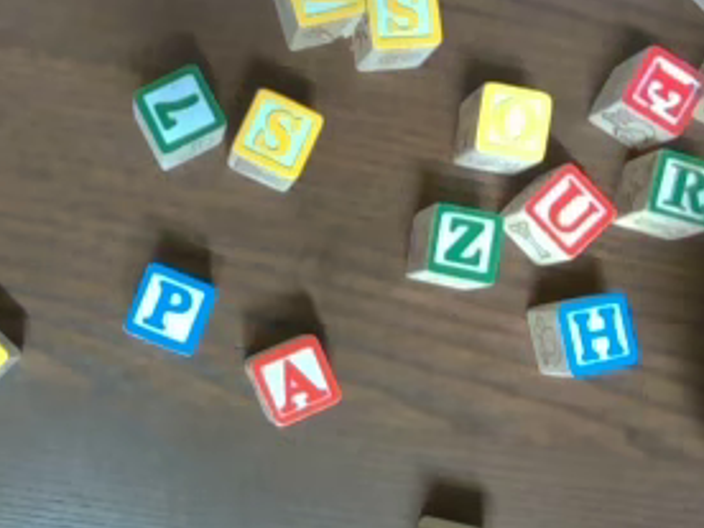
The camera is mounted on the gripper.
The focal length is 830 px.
> I need to know: is point [110, 47] over 50 cm from the camera?
1) No
2) Yes
1
> Would you say point [644, 264] lies more than 28 cm from where the camera is?
1) No
2) Yes
2
> Distance between point [590, 174] and point [702, 141] please
1) 6 cm
2) 4 cm
1
> Give the depth of point [585, 126] relative to the camera.
1) 20 cm
2) 83 cm
3) 41 cm
3
